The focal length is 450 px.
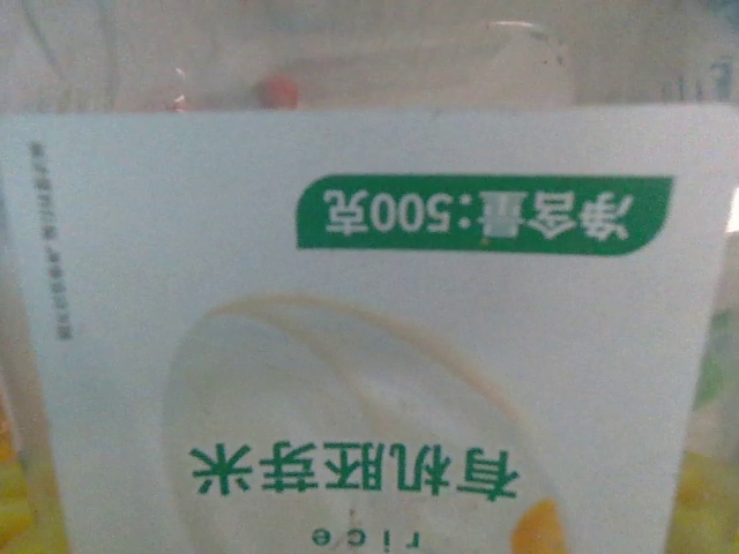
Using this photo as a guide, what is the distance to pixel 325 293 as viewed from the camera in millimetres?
59

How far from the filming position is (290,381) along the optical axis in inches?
2.48

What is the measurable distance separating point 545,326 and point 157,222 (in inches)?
2.08

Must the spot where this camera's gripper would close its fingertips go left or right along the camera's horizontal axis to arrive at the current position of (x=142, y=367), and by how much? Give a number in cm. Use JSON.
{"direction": "left", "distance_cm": 3.3}

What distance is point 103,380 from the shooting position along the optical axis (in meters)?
0.063

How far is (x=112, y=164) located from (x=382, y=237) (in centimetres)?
3.4

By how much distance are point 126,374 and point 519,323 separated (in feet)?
0.181

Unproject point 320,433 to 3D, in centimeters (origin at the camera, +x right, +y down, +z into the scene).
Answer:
(-0.7, 2.3, 6.5)

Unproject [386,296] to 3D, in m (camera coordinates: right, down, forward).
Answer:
(0.002, 0.003, 0.060)

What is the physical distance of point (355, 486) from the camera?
0.221ft

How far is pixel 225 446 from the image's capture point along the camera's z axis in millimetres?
66

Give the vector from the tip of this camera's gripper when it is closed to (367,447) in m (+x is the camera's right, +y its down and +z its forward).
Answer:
(-0.002, -0.009, -0.027)

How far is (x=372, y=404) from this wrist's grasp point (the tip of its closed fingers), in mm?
33

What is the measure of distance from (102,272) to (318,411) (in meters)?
0.035

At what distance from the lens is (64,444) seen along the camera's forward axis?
6.6 cm

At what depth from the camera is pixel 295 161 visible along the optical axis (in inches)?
2.15

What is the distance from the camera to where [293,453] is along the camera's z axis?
66mm

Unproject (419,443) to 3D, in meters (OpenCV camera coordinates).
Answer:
(0.007, 0.025, 0.066)

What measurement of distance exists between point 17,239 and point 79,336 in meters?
0.015

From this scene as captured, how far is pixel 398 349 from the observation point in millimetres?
62
